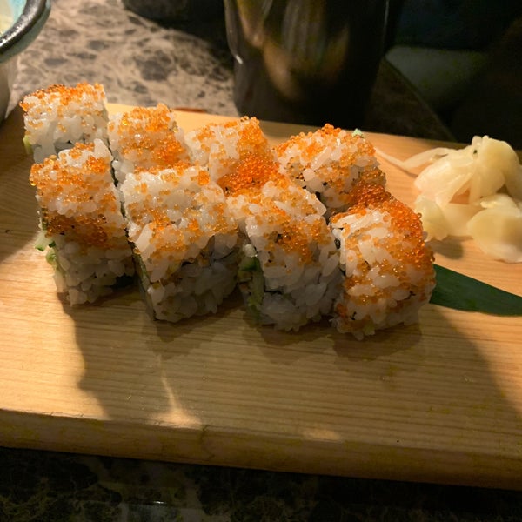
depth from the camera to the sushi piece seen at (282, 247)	23.8 centimetres
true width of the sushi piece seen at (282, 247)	2.7 centimetres
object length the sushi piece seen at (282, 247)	5.0 centimetres
